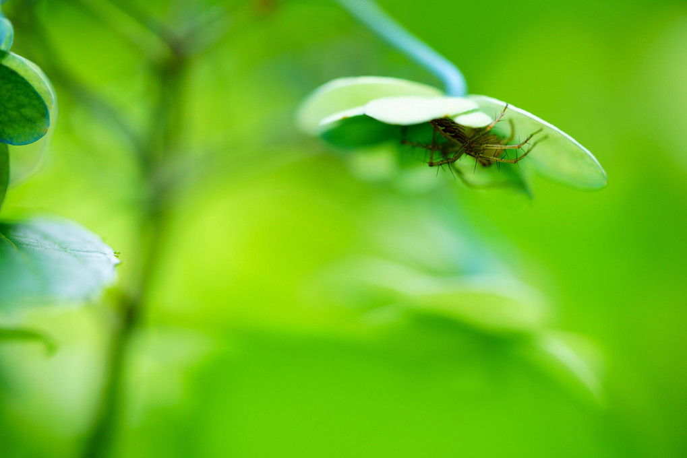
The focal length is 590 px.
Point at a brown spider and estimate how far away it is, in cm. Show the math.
Pixel: (472, 143)
Endpoints: (401, 141), (540, 141)
Size in pixels = 540 - 401 = 139 px
True size: about 1.8 cm
Distance = focal length * true size / size in pixels = 590 * 1.8 / 139 = 7.6 cm
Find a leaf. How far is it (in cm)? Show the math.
Pixel: (353, 98)
Endpoints: (298, 112), (437, 89)
Size in pixels = sqrt((437 - 298)^2 + (112 - 89)^2) = 141 px
True size: about 1.8 cm
Distance = focal length * true size / size in pixels = 590 * 1.8 / 141 = 7.5 cm
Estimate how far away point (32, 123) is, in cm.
6.0
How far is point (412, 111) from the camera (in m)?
0.066
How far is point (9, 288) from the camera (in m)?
0.053
